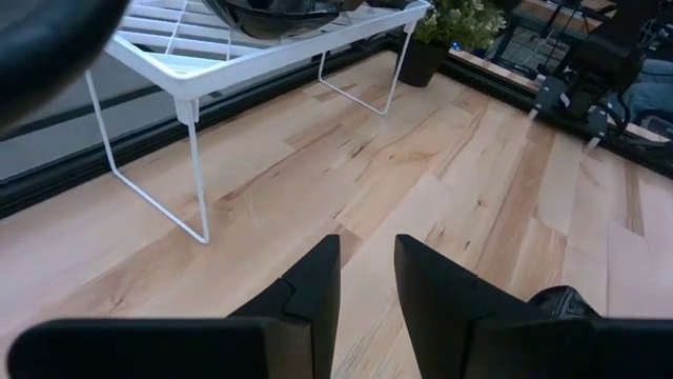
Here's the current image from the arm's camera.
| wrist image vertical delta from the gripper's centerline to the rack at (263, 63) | up: 5.9 centimetres |
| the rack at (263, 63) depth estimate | 22.0 centimetres |
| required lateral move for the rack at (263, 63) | left |
